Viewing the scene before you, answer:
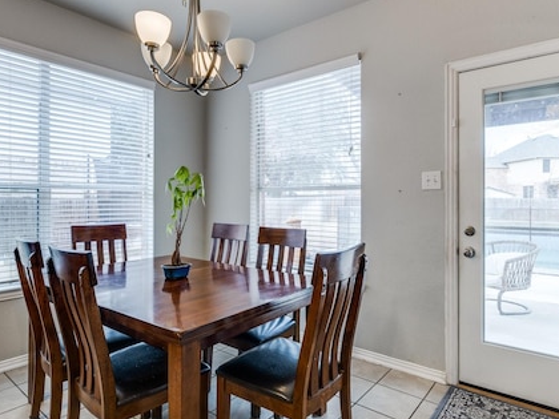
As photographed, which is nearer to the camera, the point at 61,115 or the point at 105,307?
the point at 105,307

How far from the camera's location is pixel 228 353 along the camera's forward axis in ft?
9.41

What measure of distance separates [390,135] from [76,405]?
2389 mm

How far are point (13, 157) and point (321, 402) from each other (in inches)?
103

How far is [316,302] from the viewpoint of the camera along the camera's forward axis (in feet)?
4.34

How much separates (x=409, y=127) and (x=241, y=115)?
66.6 inches

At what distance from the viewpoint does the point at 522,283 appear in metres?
2.12

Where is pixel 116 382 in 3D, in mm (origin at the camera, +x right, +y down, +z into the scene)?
(-652, 691, 1454)

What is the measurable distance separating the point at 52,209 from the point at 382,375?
2.73 m

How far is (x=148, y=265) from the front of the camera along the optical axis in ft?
7.81

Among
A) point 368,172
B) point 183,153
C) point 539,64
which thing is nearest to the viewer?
point 539,64

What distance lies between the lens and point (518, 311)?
2135mm

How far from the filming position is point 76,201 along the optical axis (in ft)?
9.60

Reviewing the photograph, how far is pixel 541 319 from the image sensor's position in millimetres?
2076

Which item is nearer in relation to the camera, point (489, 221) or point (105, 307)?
point (105, 307)

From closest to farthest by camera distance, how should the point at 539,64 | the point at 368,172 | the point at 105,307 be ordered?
the point at 105,307 → the point at 539,64 → the point at 368,172

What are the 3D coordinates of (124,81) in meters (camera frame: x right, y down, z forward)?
(-1.38, -1.14, 3.19)

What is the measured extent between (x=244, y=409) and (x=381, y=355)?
1.11 metres

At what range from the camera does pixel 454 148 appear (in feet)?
7.57

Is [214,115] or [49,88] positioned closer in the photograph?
[49,88]

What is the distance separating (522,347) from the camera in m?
2.11

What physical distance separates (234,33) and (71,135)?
1.64 meters

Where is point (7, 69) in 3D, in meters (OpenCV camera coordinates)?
(-1.91, -0.98, 2.52)
